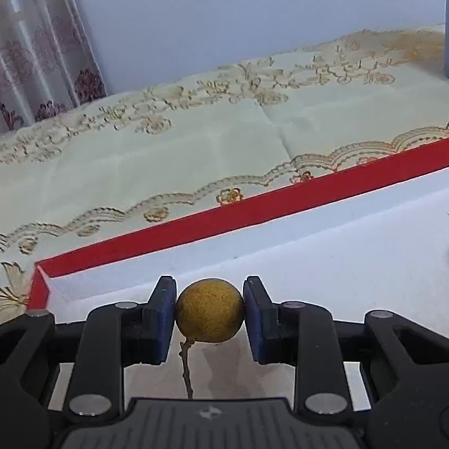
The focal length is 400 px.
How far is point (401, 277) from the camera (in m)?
0.19
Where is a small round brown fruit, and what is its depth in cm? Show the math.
Position in the image: (211, 308)
Edges: (209, 278), (209, 342)
Size in the image = 342 - 278 = 64 px
Actual size ~ 2.2 cm
Distance from the camera = focal length * actual size / size in the image = 400 * 2.2 / 64 = 13.8 cm
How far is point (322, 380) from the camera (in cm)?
6.6
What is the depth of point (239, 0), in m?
0.99
